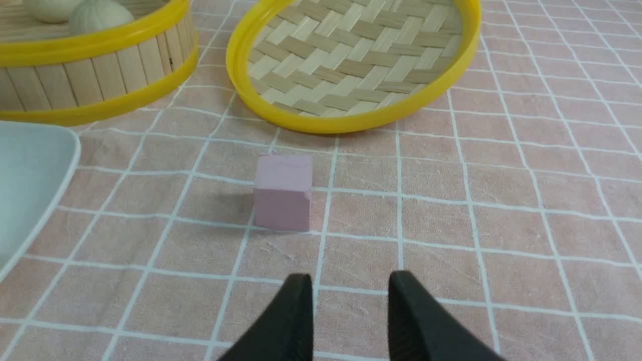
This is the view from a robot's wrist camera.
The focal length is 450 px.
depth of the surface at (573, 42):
52 cm.
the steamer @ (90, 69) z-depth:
34 cm.
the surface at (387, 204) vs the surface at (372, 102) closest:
The surface at (387, 204).
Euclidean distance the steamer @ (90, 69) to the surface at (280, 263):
21 cm.
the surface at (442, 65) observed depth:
37 cm.
